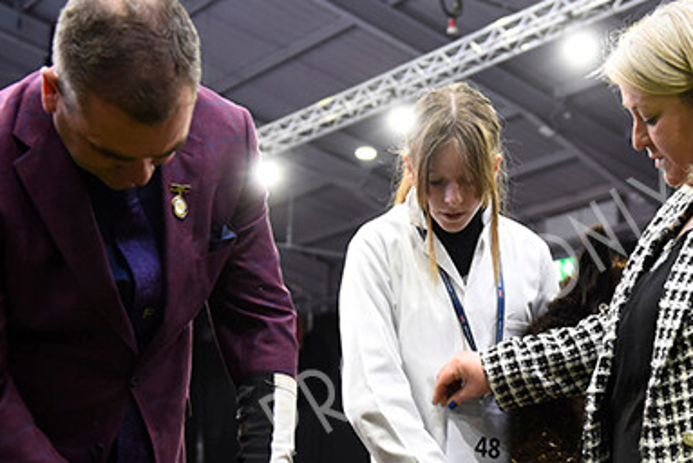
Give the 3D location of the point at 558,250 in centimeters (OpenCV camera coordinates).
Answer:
(288, 25, 1451)

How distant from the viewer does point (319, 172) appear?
17.0 m

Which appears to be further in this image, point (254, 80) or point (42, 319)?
point (254, 80)

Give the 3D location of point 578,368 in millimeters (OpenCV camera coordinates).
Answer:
(467, 275, 2132)

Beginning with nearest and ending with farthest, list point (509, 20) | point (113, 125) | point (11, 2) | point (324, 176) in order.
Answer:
point (113, 125) → point (509, 20) → point (11, 2) → point (324, 176)

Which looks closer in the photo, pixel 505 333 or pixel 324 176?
pixel 505 333

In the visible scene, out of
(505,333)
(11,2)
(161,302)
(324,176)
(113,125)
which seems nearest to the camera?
(113,125)

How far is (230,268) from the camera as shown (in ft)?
6.87

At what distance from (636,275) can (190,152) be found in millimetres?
842

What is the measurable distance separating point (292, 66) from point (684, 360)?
12719 mm

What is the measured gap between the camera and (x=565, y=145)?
14.4 m

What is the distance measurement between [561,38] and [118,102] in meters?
10.7

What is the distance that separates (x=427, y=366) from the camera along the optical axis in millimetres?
2367

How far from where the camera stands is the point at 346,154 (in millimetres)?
16927

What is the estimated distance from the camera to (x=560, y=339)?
216 centimetres

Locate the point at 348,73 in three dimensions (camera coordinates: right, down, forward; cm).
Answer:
(4, -201, 1404)

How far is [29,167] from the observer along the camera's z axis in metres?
1.80

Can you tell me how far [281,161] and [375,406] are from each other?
14042 mm

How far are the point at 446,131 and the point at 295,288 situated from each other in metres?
17.6

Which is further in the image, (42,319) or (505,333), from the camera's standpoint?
(505,333)

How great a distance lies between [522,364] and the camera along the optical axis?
7.05ft

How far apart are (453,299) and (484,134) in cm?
37

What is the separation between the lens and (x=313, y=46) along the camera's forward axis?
13.6 meters
